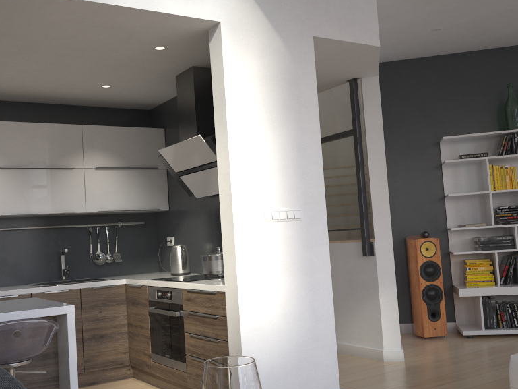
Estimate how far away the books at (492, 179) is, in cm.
620.4
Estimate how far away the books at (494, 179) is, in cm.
620.7
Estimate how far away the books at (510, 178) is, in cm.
617.2
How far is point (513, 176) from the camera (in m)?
6.151
